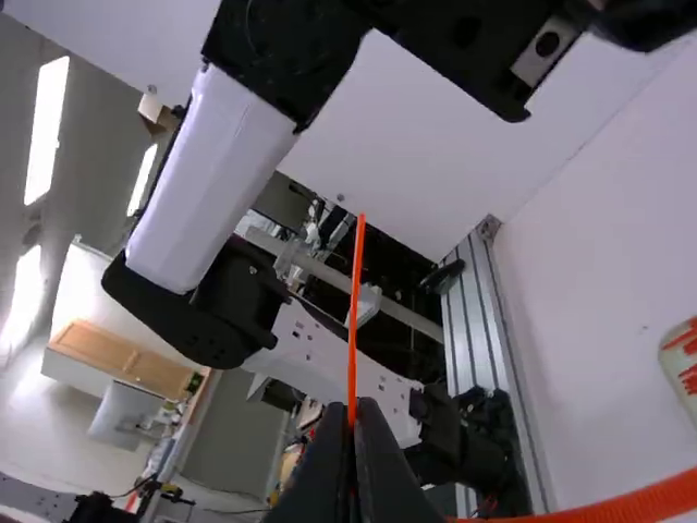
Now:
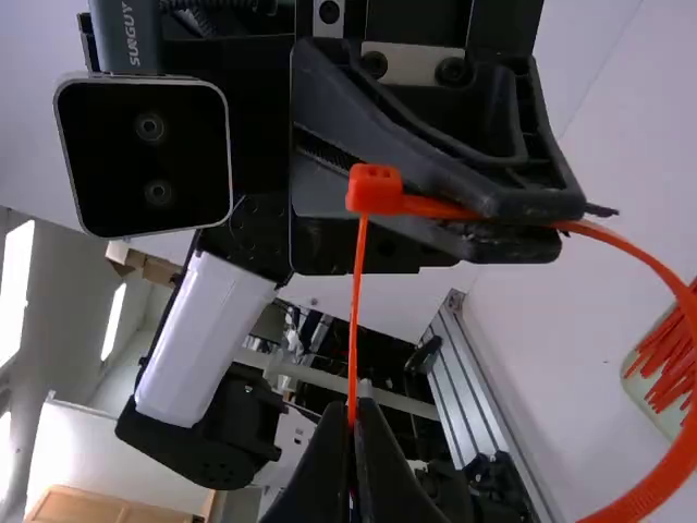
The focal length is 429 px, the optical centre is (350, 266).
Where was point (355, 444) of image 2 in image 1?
on the gripper
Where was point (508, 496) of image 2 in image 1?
[496, 433]
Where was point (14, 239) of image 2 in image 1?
[48, 73]
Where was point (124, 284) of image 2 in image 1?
[155, 145]
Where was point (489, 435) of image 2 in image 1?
[492, 370]
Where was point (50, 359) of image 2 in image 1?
[78, 204]
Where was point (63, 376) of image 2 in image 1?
[90, 223]
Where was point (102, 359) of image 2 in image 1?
[128, 214]
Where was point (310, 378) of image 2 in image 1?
[322, 274]
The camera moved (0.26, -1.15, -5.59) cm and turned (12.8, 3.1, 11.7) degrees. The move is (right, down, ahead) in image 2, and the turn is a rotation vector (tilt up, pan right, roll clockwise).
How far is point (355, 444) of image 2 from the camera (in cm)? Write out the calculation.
Match in image 1: it moves with the camera, so can't triangulate
Depth: about 7.3 cm
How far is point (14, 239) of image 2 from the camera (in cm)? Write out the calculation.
Match in image 1: (48, 73)
Lens distortion: small
Without the rotation = (48, 73) rotated by (-12.8, -3.1, -11.7) degrees = (7, 238)
Disparity in x = 7 - 14 = -7 px, too small to triangulate
Depth: about 276.1 cm
